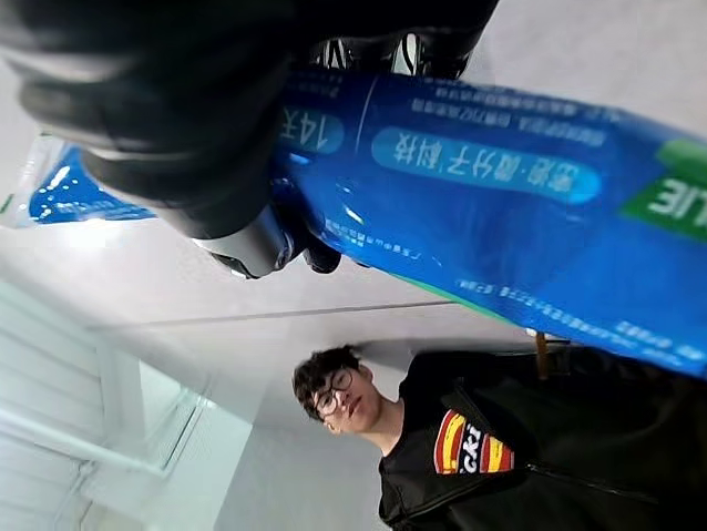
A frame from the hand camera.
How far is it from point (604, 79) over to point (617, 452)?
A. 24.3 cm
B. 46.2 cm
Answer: B.
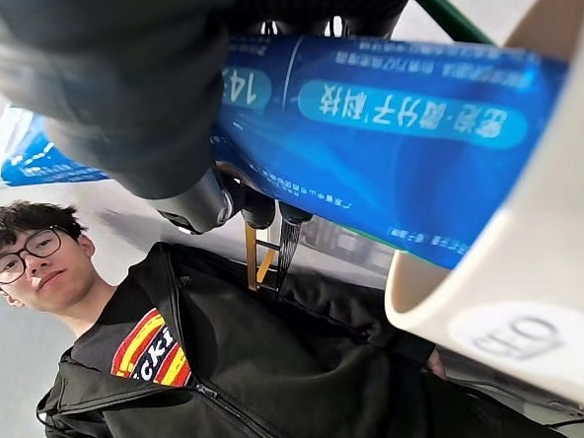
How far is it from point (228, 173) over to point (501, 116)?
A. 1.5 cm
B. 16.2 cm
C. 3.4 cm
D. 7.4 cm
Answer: D.
